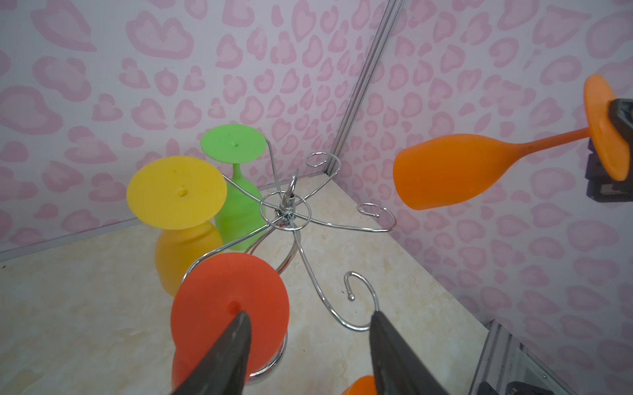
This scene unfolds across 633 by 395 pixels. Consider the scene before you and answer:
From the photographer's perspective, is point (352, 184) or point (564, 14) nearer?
point (564, 14)

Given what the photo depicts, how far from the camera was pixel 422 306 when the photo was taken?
607mm

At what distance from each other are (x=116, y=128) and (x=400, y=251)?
80.4 centimetres

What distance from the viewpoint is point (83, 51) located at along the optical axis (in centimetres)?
34.3

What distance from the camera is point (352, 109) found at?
2.711 feet

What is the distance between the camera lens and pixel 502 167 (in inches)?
8.48

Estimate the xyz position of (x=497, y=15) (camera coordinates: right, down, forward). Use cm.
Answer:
(45.0, -40.4, 52.3)

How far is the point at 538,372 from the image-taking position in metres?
0.573

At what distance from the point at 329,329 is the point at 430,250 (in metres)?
0.470

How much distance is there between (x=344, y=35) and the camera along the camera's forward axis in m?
0.632

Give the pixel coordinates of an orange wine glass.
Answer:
(452, 171)

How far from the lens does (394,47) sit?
27.51 inches

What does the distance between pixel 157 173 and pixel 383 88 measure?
756 millimetres

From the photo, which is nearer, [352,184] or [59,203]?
[59,203]

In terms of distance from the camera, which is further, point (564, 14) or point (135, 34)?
point (564, 14)

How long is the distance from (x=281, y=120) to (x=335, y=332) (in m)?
0.550

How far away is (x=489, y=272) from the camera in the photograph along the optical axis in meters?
0.646

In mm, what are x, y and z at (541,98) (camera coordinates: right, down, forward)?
(534, -212, 504)
